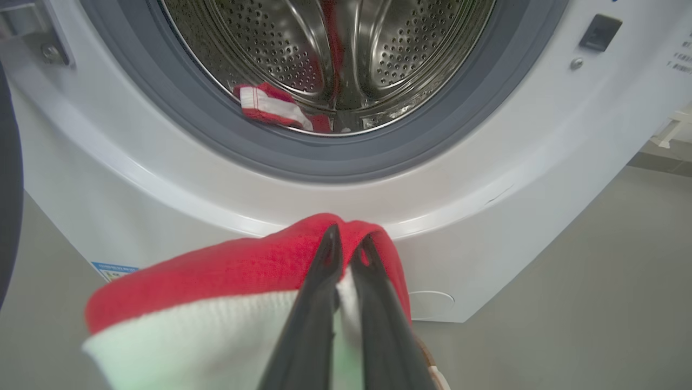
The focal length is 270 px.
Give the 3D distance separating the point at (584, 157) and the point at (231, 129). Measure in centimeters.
approx 32.6 cm
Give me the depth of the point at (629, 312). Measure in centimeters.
Around 59.7 cm.
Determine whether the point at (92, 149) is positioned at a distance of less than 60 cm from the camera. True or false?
true
